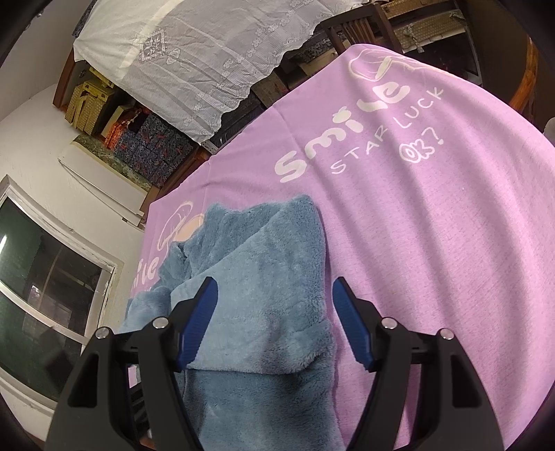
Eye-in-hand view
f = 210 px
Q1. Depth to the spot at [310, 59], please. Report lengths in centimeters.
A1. 77.4

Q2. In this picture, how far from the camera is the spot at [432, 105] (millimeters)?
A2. 159

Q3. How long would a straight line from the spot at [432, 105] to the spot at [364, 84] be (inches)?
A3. 5.4

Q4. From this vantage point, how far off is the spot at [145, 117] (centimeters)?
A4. 112.8

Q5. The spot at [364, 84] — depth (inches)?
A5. 10.1

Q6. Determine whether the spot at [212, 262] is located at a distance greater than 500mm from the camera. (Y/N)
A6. N

